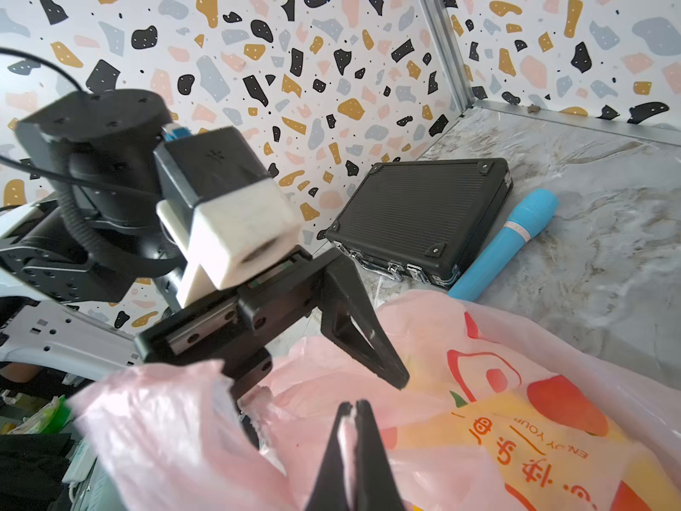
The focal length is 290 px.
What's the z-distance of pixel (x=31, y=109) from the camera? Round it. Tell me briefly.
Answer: It's roughly 20 inches from the lens.
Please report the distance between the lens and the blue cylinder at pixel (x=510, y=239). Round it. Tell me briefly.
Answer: Somewhere near 15 inches.
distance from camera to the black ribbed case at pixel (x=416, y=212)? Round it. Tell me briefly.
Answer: Approximately 19 inches.
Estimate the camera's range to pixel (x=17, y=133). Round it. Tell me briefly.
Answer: It's roughly 6 inches from the lens.
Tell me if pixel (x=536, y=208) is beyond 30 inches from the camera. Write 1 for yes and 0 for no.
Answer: 0
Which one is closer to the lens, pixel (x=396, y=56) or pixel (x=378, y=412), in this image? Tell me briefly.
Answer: Pixel (x=378, y=412) is closer to the camera.
